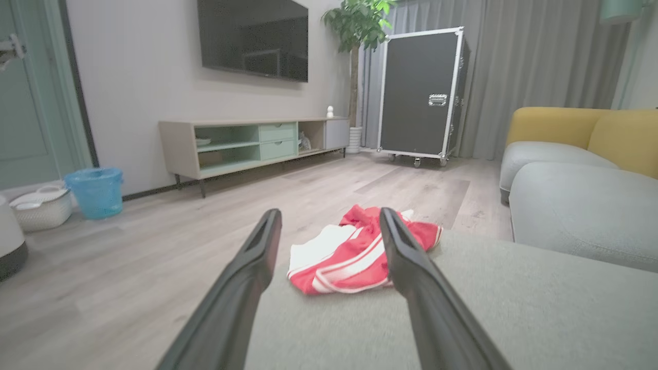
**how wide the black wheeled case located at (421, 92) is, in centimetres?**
69.7 centimetres

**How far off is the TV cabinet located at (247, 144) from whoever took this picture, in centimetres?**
191.5 centimetres

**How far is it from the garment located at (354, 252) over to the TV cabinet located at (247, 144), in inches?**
68.8 inches

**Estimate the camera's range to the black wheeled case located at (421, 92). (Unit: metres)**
2.449 metres

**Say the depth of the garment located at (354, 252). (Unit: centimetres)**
37.4 centimetres

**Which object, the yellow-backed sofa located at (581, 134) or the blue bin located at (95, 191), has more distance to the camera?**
The yellow-backed sofa

